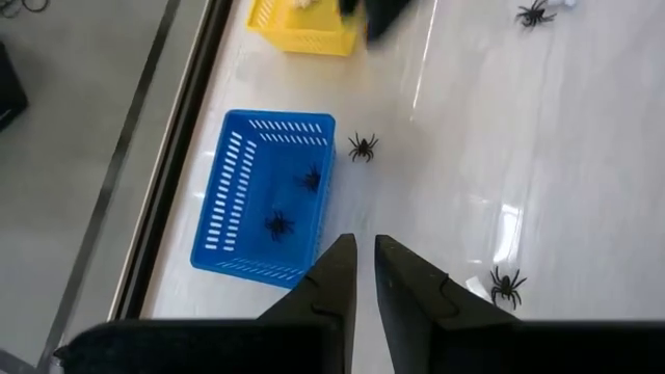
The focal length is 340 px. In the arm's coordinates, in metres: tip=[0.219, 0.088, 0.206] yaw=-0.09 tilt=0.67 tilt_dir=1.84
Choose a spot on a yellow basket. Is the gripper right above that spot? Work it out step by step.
Yellow basket: pixel (328, 39)
Spot straight below the gripper: (410, 270)
Gap right in the image ≈ -0.062 m
Gap up in the image ≈ 0.221 m
Image right, in the arm's axes = (cos(yaw), sin(yaw)) = (cos(-0.09), sin(-0.09)) = (0.996, -0.090)
Image up, in the arm's axes = (-sin(yaw), cos(yaw)) = (0.090, 0.996)
Move = gap right · image right + gap up · image up = -0.062 · (0.996, -0.090) + 0.221 · (0.090, 0.996) = (-0.042, 0.226) m
Goal = tip + move = (0.219, 0.088) + (-0.042, 0.226) = (0.177, 0.314) m
Length of the move = √((-0.042)² + 0.226²) = 0.230 m
Lined up (within 0.02 m)? 0.230 ≥ 0.02, so no
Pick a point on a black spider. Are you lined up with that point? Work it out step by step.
Black spider: pixel (534, 17)
Spot straight below the gripper: (410, 270)
Gap right in the image ≈ 0.135 m
Gap up in the image ≈ 0.238 m
Image right, in the arm's axes = (cos(yaw), sin(yaw)) = (cos(-0.09), sin(-0.09)) = (0.996, -0.090)
Image up, in the arm's axes = (-sin(yaw), cos(yaw)) = (0.090, 0.996)
Move = gap right · image right + gap up · image up = 0.135 · (0.996, -0.090) + 0.238 · (0.090, 0.996) = (0.156, 0.225) m
Goal = tip + move = (0.219, 0.088) + (0.156, 0.225) = (0.375, 0.313) m
Length of the move = √(0.156² + 0.225²) = 0.274 m
Lined up (within 0.02 m)? 0.274 ≥ 0.02, so no
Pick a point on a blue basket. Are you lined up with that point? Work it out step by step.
Blue basket: pixel (273, 143)
Spot straight below the gripper: (410, 270)
Gap right in the image ≈ -0.136 m
Gap up in the image ≈ 0.135 m
Image right, in the arm's axes = (cos(yaw), sin(yaw)) = (cos(-0.09), sin(-0.09)) = (0.996, -0.090)
Image up, in the arm's axes = (-sin(yaw), cos(yaw)) = (0.090, 0.996)
Move = gap right · image right + gap up · image up = -0.136 · (0.996, -0.090) + 0.135 · (0.090, 0.996) = (-0.123, 0.147) m
Goal = tip + move = (0.219, 0.088) + (-0.123, 0.147) = (0.096, 0.235) m
Length of the move = √((-0.123)² + 0.147²) = 0.192 m
Lined up (within 0.02 m)? 0.192 ≥ 0.02, so no
